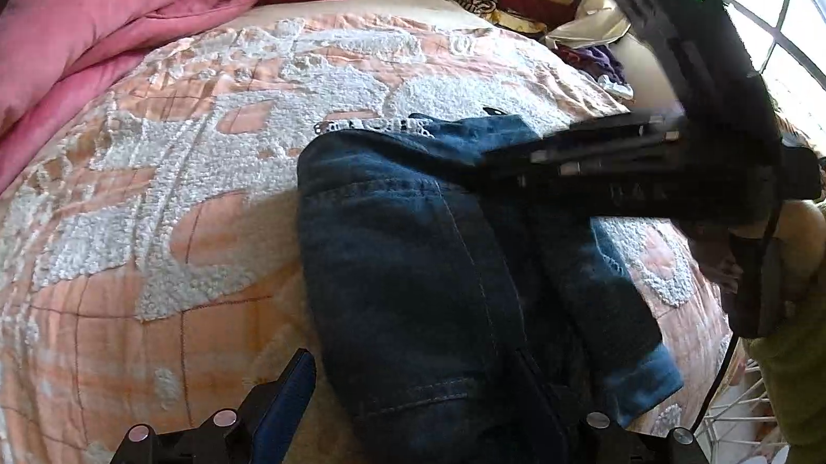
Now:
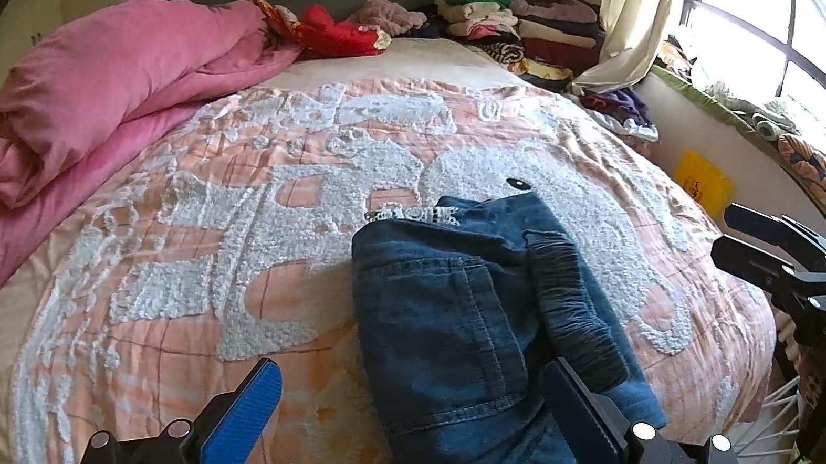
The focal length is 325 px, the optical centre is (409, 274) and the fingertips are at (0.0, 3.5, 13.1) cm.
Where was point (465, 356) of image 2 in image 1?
[448, 307]
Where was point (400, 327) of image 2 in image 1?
[360, 265]
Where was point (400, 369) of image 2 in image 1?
[362, 323]
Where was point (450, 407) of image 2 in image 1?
[432, 378]
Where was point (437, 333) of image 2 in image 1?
[410, 274]
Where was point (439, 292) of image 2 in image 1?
[410, 219]
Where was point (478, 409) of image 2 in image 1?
[468, 382]
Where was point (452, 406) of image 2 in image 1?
[435, 376]
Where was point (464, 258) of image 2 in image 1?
[441, 183]
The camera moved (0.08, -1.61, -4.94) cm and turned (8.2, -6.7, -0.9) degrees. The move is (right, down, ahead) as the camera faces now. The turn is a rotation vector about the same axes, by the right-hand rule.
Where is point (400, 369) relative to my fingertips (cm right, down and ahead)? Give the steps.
In image 1: (362, 323)
Lens distortion: small
Corrected for the turn = (362, 323) rotated by (-8.2, 6.7, 0.9) degrees = (398, 371)
Disparity in x = 398 - 400 = -2 px, too small to triangulate
Estimated depth ≈ 16.0 cm
Right of the camera = (x - centre x) * depth / focal length = (400 - 409) * 16.0 / 325 = -0.4 cm
Down from the camera = (y - centre y) * depth / focal length = (369 - 274) * 16.0 / 325 = 4.7 cm
From the fingertips = (right, down, depth) - fingertips = (-0.4, 4.7, 16.0) - (0.0, 3.5, 13.1) = (-0.4, 1.2, 2.9) cm
If I closed now, would that point be between the fingertips? no
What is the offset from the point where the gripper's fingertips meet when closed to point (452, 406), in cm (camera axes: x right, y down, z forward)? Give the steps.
In image 1: (435, 376)
Lens distortion: too large to triangulate
Estimated depth ≈ 14.4 cm
Right of the camera ≈ 2.1 cm
Down from the camera ≈ 6.2 cm
From the fingertips = (right, down, depth) - fingertips = (2.1, 6.2, 14.4) - (0.0, 3.5, 13.1) = (2.1, 2.7, 1.3) cm
If I closed now, would that point be between the fingertips? no
